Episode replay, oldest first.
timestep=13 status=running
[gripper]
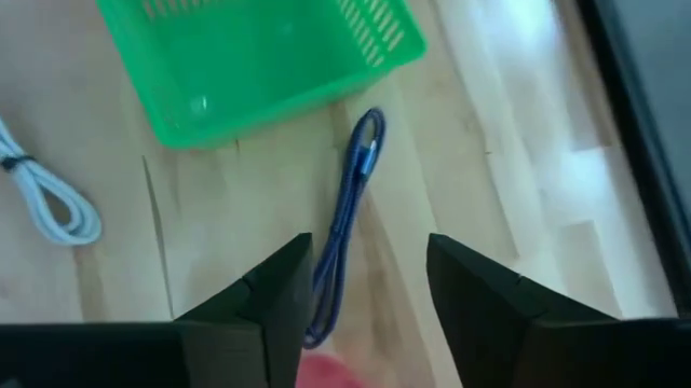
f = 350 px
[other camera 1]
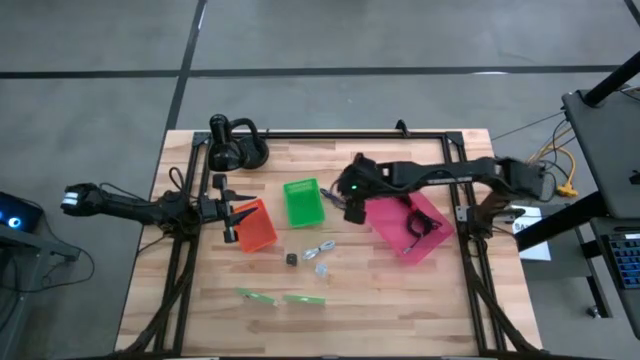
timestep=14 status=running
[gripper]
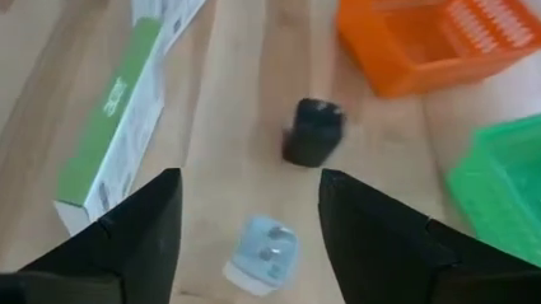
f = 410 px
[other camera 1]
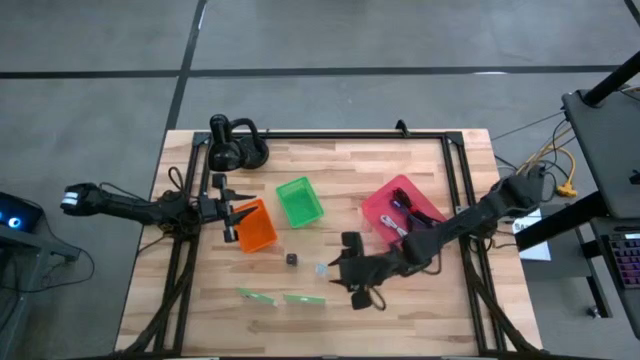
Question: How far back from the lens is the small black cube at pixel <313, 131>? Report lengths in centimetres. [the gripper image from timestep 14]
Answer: 27.7

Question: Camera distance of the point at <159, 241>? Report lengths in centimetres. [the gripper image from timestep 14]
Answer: 7.9

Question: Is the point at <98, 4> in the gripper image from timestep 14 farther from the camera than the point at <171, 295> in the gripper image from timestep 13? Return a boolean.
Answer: true

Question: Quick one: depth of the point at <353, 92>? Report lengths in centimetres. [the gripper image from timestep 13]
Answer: 24.5

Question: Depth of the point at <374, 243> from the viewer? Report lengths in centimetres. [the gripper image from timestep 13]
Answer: 23.5

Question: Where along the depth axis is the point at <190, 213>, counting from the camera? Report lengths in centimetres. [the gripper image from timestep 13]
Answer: 21.3

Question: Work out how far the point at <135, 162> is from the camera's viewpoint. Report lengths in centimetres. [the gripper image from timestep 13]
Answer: 21.1

